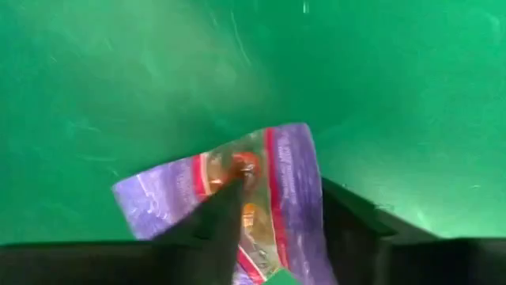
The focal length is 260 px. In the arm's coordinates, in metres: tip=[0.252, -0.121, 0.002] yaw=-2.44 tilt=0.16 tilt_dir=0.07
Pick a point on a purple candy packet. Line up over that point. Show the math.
Purple candy packet: at (269, 178)
Spot straight below the gripper: (283, 186)
Error right in the image: about -0.005 m
Error up in the image: about 0.008 m
Image right, in the arm's axes = (cos(yaw), sin(yaw)) = (cos(-2.44), sin(-2.44)) = (-0.764, -0.645)
Image up, in the arm's axes = (-sin(yaw), cos(yaw)) = (0.645, -0.764)
Move = error right * image right + error up * image up = -0.005 * (-0.764, -0.645) + 0.008 * (0.645, -0.764) = (0.009, -0.003) m
Goal = tip + move = (0.252, -0.121) + (0.009, -0.003) = (0.261, -0.124) m
Length of the move = sqrt(0.009^2 + (-0.003)^2) = 0.009 m
Lined up before the move (within 0.02 m)? 0.009 < 0.02, so yes
